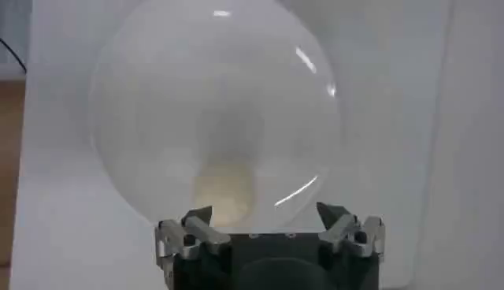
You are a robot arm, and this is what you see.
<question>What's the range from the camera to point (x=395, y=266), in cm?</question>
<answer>43.3</answer>
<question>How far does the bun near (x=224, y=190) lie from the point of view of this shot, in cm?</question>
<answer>34.1</answer>
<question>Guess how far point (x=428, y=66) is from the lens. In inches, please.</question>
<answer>16.7</answer>
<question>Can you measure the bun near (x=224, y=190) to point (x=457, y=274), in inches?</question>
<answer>18.0</answer>
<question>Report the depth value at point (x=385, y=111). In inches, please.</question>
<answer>16.0</answer>
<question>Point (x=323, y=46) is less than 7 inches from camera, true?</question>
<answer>Nope</answer>
